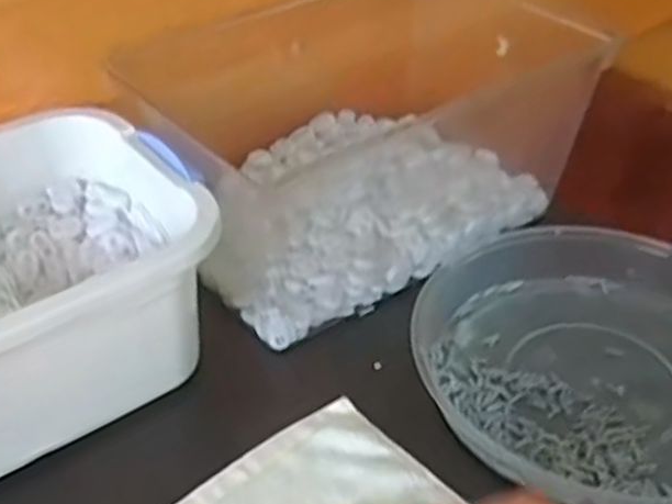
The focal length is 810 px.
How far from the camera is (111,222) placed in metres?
0.535

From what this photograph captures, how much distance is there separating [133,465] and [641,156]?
0.987 metres

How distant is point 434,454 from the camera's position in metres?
0.488

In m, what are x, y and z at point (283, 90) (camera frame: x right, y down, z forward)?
(-0.044, -0.132, 0.695)

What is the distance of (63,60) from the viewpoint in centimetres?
55.0

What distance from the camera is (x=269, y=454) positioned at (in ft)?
1.539

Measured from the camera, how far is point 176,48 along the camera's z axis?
0.613 metres

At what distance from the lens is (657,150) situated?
123.2 cm

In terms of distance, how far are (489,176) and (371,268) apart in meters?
0.168

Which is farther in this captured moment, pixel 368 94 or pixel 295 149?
pixel 368 94

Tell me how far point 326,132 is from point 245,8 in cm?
12.0

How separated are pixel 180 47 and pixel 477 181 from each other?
0.251m

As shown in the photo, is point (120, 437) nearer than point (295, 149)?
Yes

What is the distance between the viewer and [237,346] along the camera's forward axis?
542 millimetres

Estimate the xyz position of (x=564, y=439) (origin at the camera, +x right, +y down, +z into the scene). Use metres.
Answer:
(0.137, 0.113, 0.485)

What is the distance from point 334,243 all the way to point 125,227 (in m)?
0.154

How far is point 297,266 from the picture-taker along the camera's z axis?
587 mm

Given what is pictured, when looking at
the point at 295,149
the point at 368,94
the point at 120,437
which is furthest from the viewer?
the point at 368,94

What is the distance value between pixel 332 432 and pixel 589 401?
0.166 m

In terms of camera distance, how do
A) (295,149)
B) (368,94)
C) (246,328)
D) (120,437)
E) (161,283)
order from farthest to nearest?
(368,94), (295,149), (246,328), (120,437), (161,283)

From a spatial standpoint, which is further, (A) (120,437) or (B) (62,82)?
(B) (62,82)

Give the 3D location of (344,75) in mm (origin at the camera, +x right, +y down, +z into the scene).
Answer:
(6, -149, 725)

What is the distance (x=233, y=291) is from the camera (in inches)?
22.37
